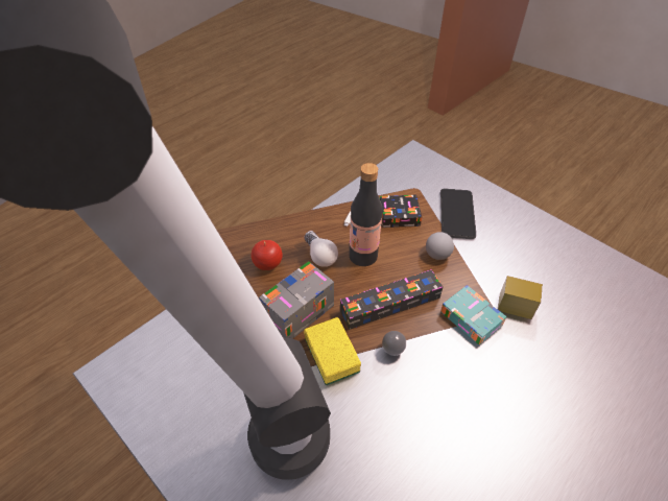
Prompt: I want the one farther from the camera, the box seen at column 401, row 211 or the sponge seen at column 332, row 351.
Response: the box

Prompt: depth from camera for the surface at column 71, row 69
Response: 0.236 metres

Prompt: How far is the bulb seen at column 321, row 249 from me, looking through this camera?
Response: 0.985 metres

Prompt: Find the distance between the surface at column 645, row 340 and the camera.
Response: 0.912 metres

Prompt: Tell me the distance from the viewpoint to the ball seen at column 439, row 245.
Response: 0.996 metres

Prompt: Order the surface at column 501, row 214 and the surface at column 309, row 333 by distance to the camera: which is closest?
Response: the surface at column 309, row 333

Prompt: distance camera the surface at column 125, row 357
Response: 0.887 metres

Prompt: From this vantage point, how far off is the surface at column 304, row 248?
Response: 1.055 metres

